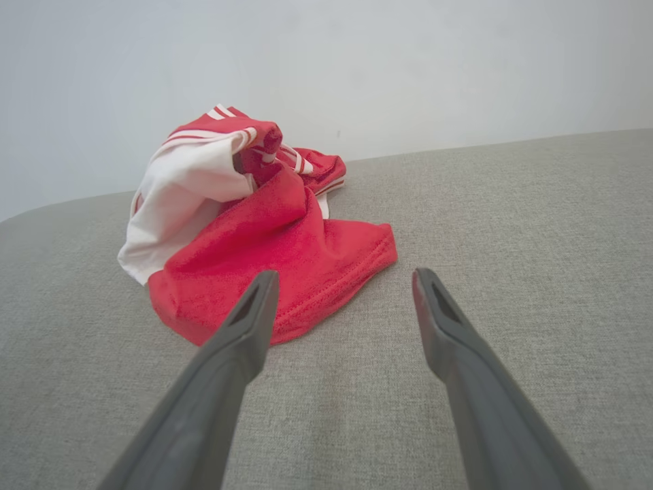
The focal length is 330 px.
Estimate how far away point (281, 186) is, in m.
0.247
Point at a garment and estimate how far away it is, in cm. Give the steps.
Position in the image: (228, 222)
Opposite edges: (172, 133), (314, 324)
Span in the image = √((314 - 172)² + (324 - 133)²) = 238 px
Real span ≈ 14.7 cm
Distance from the camera = focal length × real span / span in the image = 330 × 14.7 / 238 = 20.4 cm
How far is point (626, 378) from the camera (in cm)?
15.4
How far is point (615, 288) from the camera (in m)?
0.192
